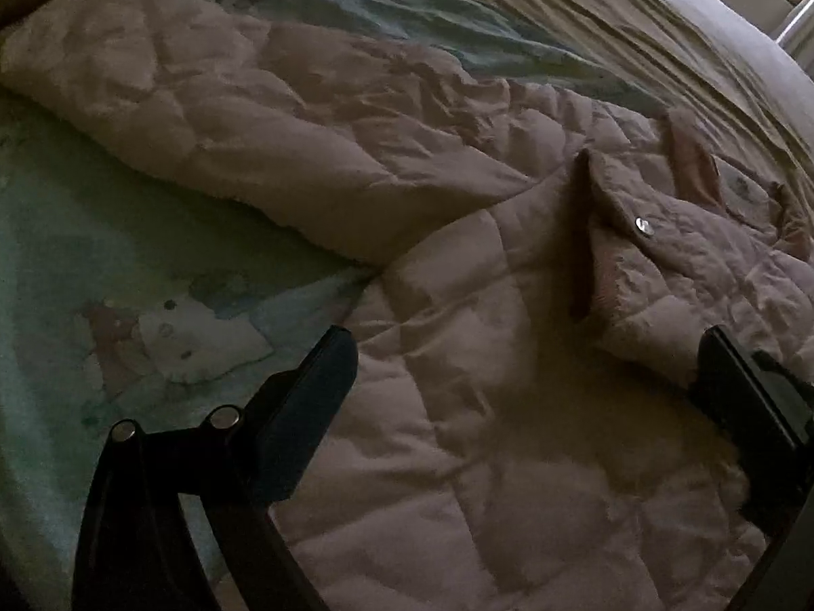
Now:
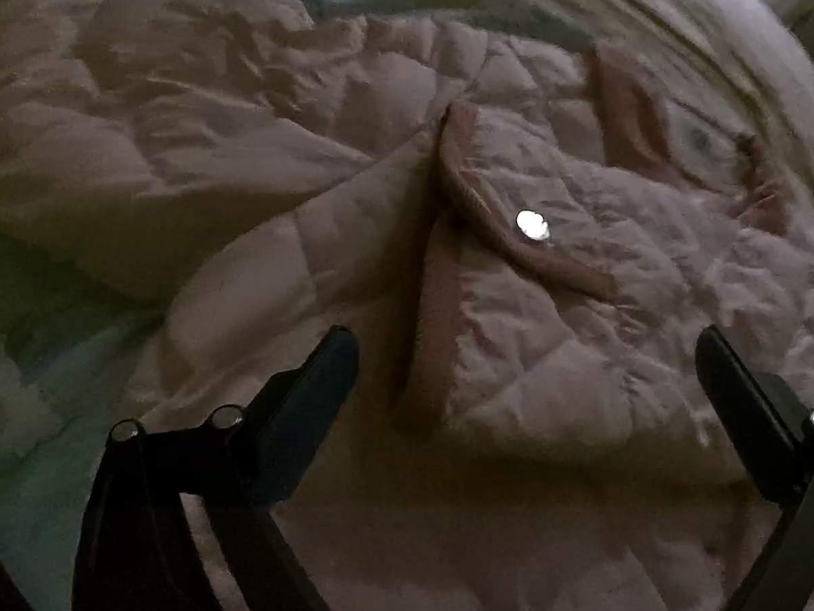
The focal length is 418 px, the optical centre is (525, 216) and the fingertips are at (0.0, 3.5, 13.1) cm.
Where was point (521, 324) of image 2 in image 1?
[647, 278]
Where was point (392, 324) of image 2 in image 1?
[556, 284]
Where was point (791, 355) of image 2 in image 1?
[809, 340]
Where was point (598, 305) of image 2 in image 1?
[683, 278]
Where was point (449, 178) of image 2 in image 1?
[599, 191]
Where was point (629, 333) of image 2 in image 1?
[702, 296]
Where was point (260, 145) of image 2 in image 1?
[460, 162]
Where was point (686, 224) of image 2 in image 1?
[733, 241]
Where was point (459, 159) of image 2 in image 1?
[601, 183]
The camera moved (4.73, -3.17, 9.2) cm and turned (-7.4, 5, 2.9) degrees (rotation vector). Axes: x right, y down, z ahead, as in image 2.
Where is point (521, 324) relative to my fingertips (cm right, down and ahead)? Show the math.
Match in image 1: (647, 278)
Lens distortion: small
With the camera's turn undone = (647, 278) rotated by (7.4, -5, -2.9) degrees = (609, 218)
Shift in y = 218 - 324 = -106 px
Pixels from centre = 218 - 216 = 2 px
Depth = (focal length * move down - pixels from centre * move ahead) / shift = (418 * (-3.17) - 2 * 9.2) / (-106) = (-1325.06 - 18.4) / (-106) = -1343.46 / (-106) = 12.7 cm
Right of the camera = (x - centre x) * depth / focal length = (521 - 525) * 12.7 / 418 = -0.1 cm
Down from the camera = (y - centre y) * depth / focal length = (324 - 216) * 12.7 / 418 = 3.3 cm
From the fingertips = (right, down, depth) - fingertips = (-0.1, 3.3, 12.7) - (0.0, 3.5, 13.1) = (-0.1, -0.2, -0.4) cm
Would the fingertips close on that exact spot? yes
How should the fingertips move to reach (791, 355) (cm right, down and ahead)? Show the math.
Match in image 1: (809, 340)
Lens distortion: large, but it mostly cancels out here
With the camera's turn undone = (809, 340) rotated by (7.4, -5, -2.9) degrees = (756, 266)
Shift in y = 266 - 355 = -89 px
Pixels from centre = 266 - 216 = 50 px
Depth = (focal length * move down - pixels from centre * move ahead) / shift = (418 * (-3.17) - 50 * 9.2) / (-89) = (-1325.06 - 460) / (-89) = -1785.06 / (-89) = 20.1 cm
Right of the camera ~ 15.8 cm
Down from the camera ~ 8.2 cm
From the fingertips = (right, down, depth) - fingertips = (15.8, 8.2, 20.1) - (0.0, 3.5, 13.1) = (15.8, 4.7, 7.0) cm
Would the fingertips close on that exact spot? no
